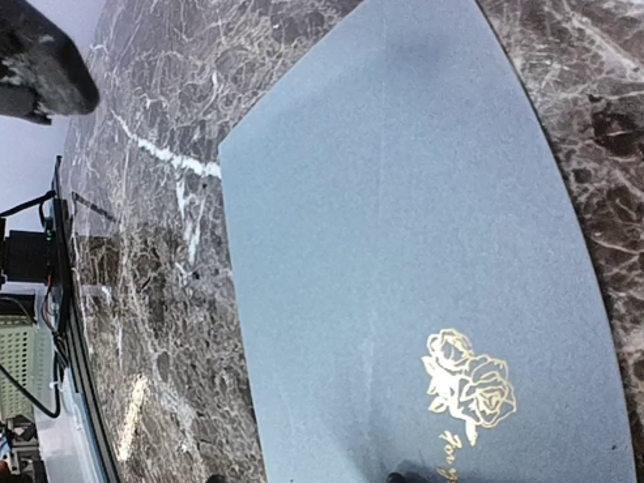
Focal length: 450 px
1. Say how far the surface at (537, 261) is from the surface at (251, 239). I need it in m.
0.096 meters.
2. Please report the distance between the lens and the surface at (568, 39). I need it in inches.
2.9 inches.
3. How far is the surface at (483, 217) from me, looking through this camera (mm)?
87 millimeters.
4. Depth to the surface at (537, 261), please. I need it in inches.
3.0 inches.
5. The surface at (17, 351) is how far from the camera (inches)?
27.8 inches.
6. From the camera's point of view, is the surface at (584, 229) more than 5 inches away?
No.
